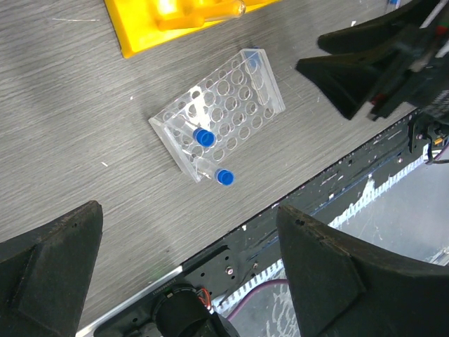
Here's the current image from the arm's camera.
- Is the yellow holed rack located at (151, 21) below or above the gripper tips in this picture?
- above
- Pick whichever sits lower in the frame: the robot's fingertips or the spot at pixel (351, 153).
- the robot's fingertips
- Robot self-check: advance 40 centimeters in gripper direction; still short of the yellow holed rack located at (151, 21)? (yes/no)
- no
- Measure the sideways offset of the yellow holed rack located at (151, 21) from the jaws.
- 3.4 centimeters to the left
